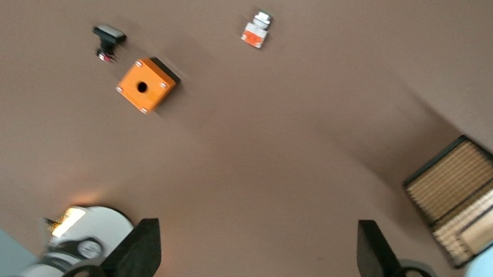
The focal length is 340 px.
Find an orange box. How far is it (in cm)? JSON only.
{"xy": [149, 81], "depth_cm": 61.4}
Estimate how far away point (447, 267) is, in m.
0.73
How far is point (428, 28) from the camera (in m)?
0.61
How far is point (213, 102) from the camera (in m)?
0.68
